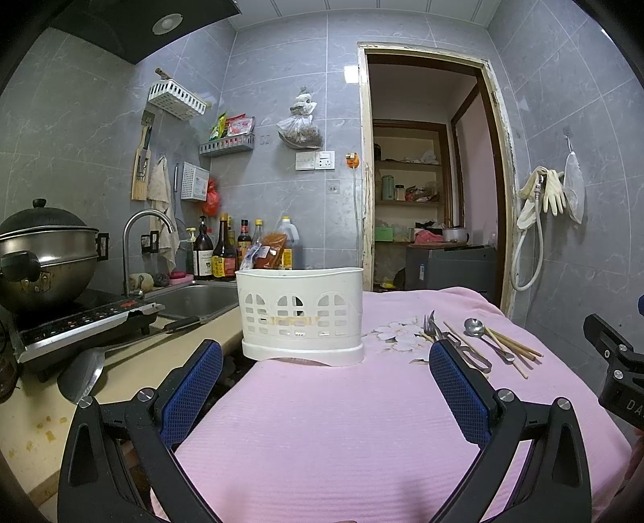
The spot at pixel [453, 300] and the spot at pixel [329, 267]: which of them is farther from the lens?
The spot at pixel [329, 267]
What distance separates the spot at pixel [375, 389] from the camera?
262 millimetres
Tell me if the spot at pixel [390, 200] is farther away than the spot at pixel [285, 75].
Yes
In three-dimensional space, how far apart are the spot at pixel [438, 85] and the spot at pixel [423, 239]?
1433 millimetres
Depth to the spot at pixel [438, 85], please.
1530 millimetres
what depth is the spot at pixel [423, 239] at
1975 millimetres
